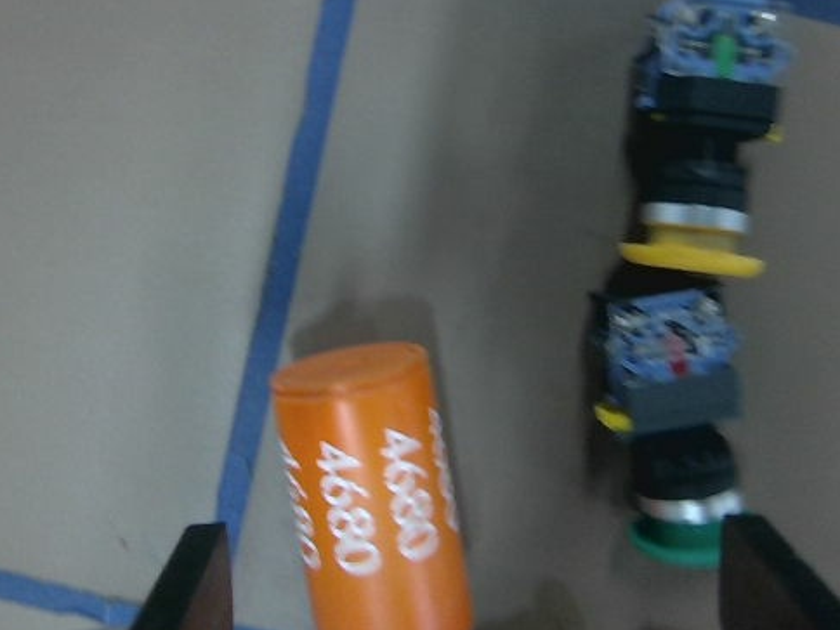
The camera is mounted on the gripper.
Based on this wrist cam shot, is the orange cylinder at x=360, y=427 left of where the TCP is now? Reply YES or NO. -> YES
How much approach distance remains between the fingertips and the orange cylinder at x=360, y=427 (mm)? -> About 53 mm, forward only.
